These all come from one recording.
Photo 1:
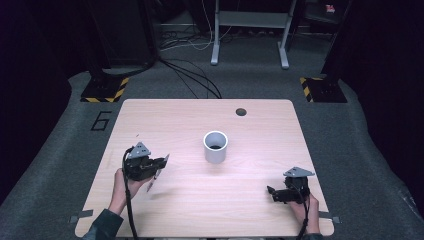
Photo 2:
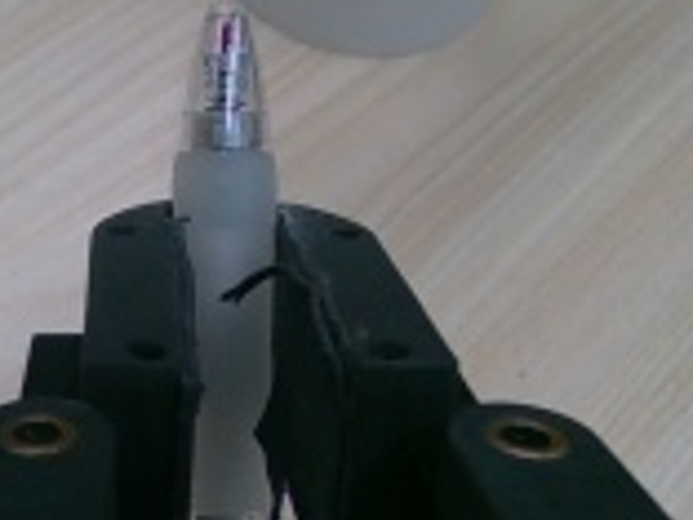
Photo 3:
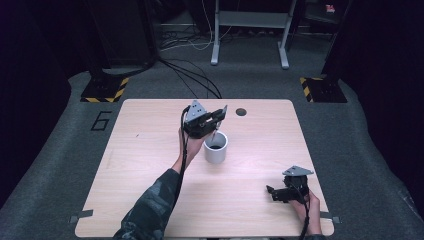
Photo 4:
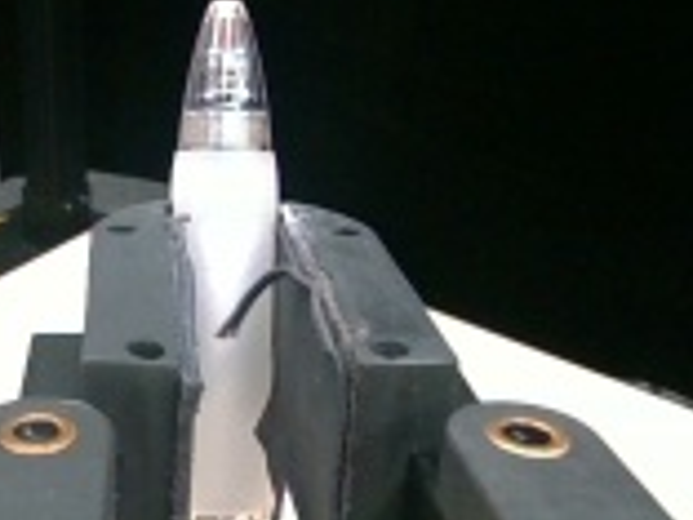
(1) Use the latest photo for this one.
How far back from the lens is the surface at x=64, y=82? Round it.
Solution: About 130 centimetres
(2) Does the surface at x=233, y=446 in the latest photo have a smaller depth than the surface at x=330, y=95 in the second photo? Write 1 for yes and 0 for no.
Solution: 1
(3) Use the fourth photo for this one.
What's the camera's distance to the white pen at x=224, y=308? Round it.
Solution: About 10 centimetres
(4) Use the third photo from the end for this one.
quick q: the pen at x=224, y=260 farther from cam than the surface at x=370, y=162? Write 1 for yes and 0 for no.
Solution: 0
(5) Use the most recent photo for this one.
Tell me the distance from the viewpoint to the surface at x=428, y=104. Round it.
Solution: About 95 centimetres
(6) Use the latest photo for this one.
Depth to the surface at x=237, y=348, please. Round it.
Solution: About 10 centimetres
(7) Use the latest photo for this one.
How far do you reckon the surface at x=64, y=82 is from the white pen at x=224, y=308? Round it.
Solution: About 129 centimetres
